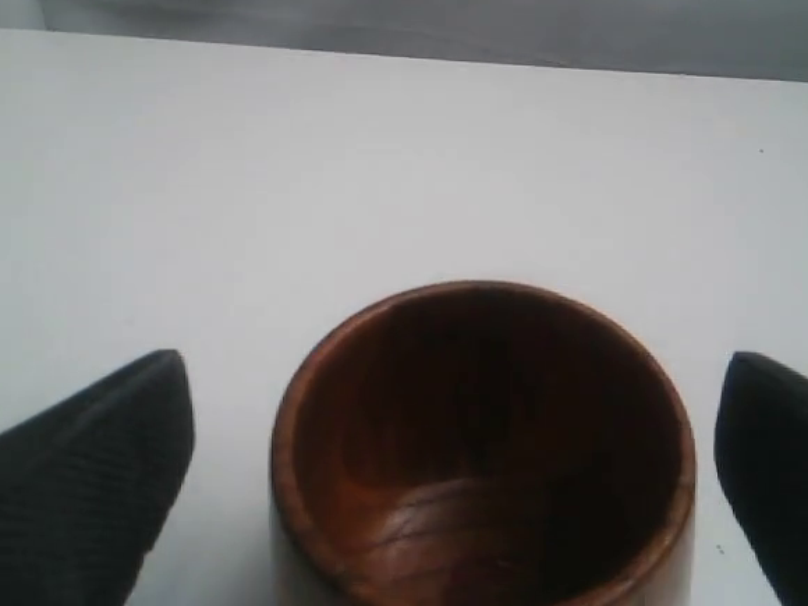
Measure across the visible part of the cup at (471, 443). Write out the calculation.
Actual span ≈ 6.4 cm
Opposite edges: (272, 443), (693, 443)
Span in the image = 693 − 272 = 421 px
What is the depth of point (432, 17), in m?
0.553
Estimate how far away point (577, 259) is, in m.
0.277
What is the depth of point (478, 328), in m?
0.141
